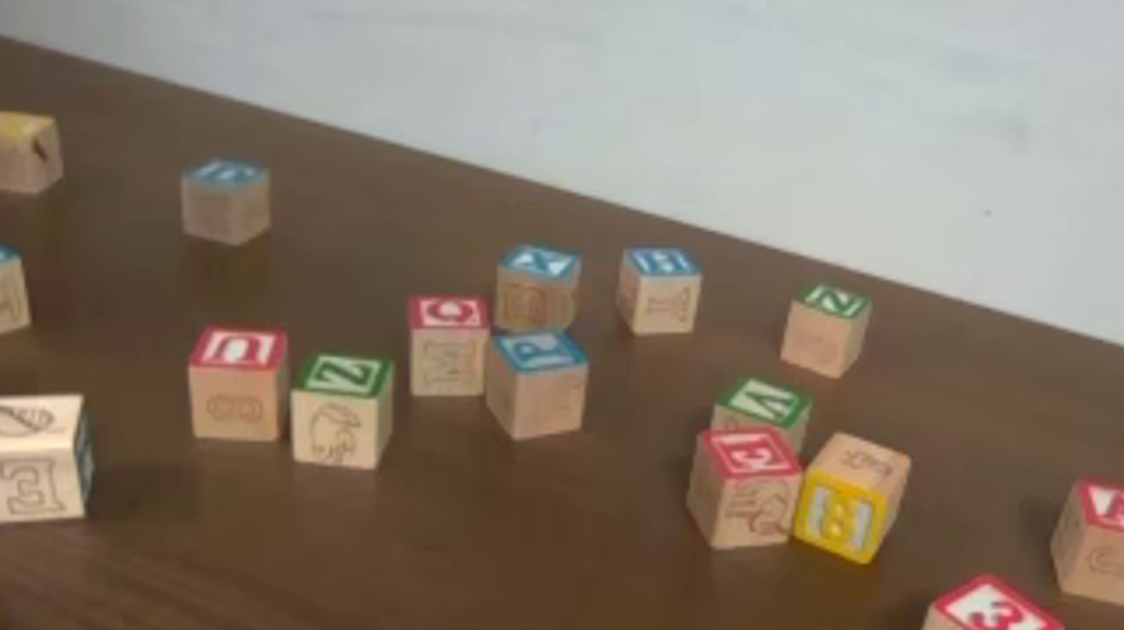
<question>To move the view from the yellow-faced cube @ [859, 477] over to the blue-lettered cube @ [537, 372], should the frame pan right or left?</question>
<answer>left</answer>
<question>Which direction, left or right, would you tug the yellow-faced cube @ [859, 477] to get it nearer the middle of the image?</question>
<answer>left</answer>
